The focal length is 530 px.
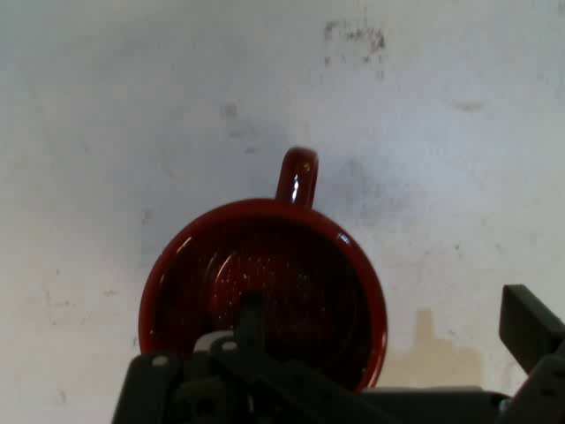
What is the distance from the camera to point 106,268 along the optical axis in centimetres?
30.8

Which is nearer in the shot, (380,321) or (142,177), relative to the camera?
(380,321)

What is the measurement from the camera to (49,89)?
1.033 ft

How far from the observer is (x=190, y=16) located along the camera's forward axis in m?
0.31

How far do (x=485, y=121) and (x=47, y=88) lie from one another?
0.25 m

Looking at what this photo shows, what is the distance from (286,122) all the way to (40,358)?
19.6 centimetres

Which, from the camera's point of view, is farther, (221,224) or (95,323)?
(95,323)

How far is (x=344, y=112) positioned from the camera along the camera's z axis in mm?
294

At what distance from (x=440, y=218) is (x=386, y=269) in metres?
0.04

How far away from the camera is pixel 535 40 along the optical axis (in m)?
0.28

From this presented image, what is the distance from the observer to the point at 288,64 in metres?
0.30

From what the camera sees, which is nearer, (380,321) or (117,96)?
(380,321)

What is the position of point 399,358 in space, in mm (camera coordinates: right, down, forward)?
(62, 78, 287)

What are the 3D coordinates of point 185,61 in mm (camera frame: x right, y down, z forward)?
(-55, -86, 306)

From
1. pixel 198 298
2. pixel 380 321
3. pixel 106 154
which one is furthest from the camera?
pixel 106 154

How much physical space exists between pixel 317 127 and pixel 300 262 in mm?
75

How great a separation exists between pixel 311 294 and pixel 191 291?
0.06 metres

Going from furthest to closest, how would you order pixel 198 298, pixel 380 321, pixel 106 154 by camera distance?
1. pixel 106 154
2. pixel 198 298
3. pixel 380 321

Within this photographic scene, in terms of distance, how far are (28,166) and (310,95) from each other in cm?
16.9

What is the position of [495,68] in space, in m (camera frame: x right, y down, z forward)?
(0.112, -0.076, 0.284)

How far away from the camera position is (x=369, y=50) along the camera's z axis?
29.3 centimetres

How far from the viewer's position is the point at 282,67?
11.77 inches

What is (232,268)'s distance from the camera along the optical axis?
0.965 ft
